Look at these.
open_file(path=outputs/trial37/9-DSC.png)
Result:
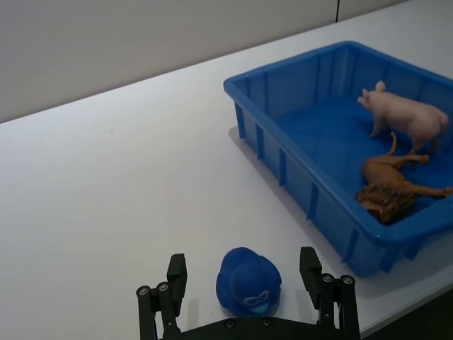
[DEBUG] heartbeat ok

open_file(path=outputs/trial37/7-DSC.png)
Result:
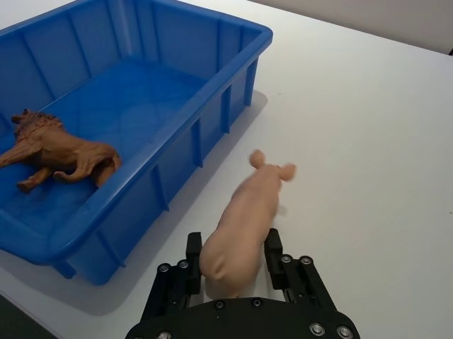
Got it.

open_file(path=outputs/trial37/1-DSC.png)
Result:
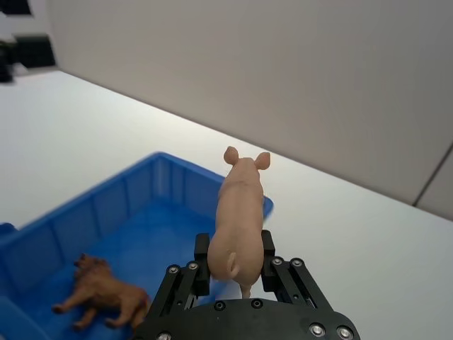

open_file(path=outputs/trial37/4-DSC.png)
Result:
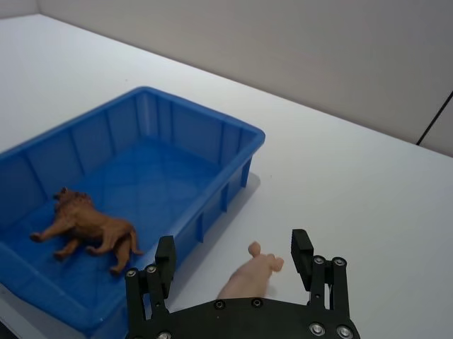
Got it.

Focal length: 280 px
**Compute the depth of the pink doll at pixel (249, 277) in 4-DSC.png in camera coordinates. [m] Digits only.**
0.205

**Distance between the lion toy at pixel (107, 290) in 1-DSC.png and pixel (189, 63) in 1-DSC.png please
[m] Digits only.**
0.487

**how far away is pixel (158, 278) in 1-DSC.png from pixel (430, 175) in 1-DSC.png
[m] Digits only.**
0.449

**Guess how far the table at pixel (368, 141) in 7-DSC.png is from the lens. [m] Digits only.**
0.263

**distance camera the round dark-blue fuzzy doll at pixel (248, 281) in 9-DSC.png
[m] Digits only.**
0.177

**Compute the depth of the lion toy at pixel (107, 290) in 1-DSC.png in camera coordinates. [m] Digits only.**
0.252

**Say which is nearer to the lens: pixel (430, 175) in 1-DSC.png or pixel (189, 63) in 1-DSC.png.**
pixel (430, 175) in 1-DSC.png

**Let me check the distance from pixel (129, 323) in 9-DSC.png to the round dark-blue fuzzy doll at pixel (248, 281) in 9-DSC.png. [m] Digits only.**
0.101

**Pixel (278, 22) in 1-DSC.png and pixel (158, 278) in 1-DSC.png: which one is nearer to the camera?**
pixel (158, 278) in 1-DSC.png

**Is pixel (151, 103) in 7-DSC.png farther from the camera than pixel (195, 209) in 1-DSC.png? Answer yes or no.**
no

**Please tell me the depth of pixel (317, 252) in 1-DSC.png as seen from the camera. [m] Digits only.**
0.368

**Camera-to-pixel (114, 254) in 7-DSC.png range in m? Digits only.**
0.155

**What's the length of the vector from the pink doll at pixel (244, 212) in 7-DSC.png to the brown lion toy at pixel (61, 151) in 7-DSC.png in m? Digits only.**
0.136

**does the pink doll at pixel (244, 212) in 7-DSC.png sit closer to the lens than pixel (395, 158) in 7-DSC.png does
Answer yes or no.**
yes

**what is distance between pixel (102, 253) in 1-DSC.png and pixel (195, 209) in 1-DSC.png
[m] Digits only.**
0.131

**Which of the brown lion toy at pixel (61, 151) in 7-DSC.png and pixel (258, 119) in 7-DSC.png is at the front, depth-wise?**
brown lion toy at pixel (61, 151) in 7-DSC.png

